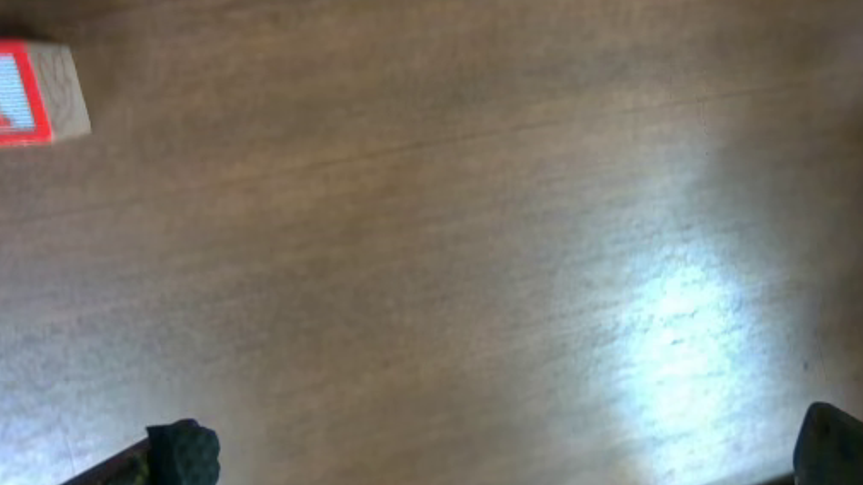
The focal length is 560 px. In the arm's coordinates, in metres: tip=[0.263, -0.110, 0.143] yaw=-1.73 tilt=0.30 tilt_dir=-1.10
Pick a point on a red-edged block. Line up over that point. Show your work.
Red-edged block: at (12, 94)
Going straight down, the gripper lands at: (401, 231)
Gap right in the image ≈ -0.118 m
Gap up in the image ≈ 0.057 m
Image right, in the arm's axes = (cos(yaw), sin(yaw)) = (cos(-1.73), sin(-1.73)) = (-0.159, -0.987)
Image up, in the arm's axes = (-sin(yaw), cos(yaw)) = (0.987, -0.159)
Move = gap right · image right + gap up · image up = -0.118 · (-0.159, -0.987) + 0.057 · (0.987, -0.159) = (0.075, 0.107) m
Goal = tip + move = (0.263, -0.110) + (0.075, 0.107) = (0.338, -0.003) m
Length of the move = √(0.075² + 0.107²) = 0.131 m
Already lined up (within 0.02 m)? 0.131 ≥ 0.02, so no
